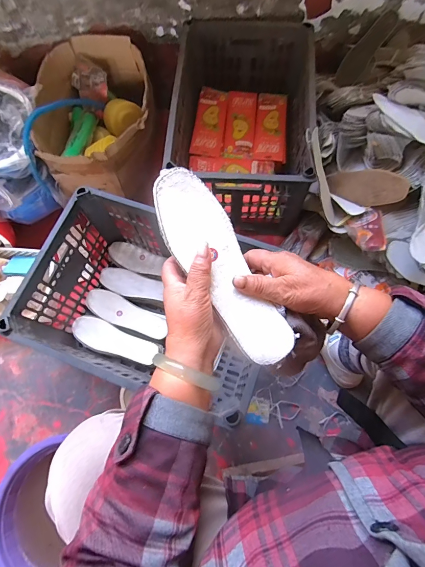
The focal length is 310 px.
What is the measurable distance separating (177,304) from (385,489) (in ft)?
0.77

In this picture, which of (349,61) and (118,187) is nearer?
(118,187)

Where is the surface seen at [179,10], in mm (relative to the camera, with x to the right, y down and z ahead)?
(-87, -720, 822)

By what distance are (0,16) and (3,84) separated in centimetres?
19.5

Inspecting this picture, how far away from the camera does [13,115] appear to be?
79.8 cm

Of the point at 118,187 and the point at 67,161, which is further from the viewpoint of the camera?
the point at 118,187

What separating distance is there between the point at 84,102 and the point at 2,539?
1.09 meters

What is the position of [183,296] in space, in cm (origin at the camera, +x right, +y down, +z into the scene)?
(-3.0, 1.3, 32.3)

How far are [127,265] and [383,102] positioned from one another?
0.74 meters

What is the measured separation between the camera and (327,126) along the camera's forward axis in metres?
0.78

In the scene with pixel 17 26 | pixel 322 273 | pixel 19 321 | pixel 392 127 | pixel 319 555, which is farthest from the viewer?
pixel 17 26

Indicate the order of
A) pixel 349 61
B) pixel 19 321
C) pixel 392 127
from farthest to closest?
1. pixel 349 61
2. pixel 392 127
3. pixel 19 321

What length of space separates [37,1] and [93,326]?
81.5cm

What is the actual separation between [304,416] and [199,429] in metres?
0.57

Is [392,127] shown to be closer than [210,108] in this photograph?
Yes

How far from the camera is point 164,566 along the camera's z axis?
0.843 feet

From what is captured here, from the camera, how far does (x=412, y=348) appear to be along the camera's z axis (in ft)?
0.96

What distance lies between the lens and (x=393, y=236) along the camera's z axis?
27.19 inches

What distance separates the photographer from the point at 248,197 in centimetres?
78.9

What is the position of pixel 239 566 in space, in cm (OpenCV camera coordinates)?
(2.1, 21.7, 23.8)

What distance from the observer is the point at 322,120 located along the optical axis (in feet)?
2.60

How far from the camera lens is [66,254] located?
2.289ft

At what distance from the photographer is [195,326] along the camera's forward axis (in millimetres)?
312
